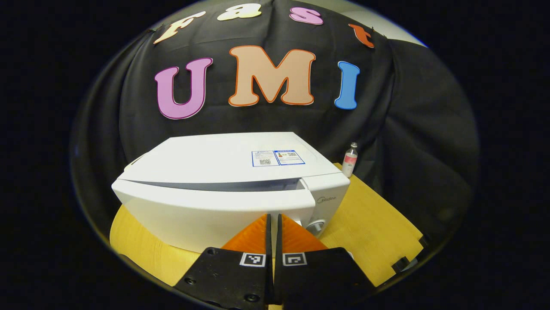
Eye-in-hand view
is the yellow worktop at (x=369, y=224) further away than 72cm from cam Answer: no
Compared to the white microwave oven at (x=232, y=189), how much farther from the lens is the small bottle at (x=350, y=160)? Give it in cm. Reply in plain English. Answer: by 33cm
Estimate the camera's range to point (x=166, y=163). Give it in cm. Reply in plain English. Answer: The depth is 17cm.
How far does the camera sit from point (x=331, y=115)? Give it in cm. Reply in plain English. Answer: I'd estimate 55cm.
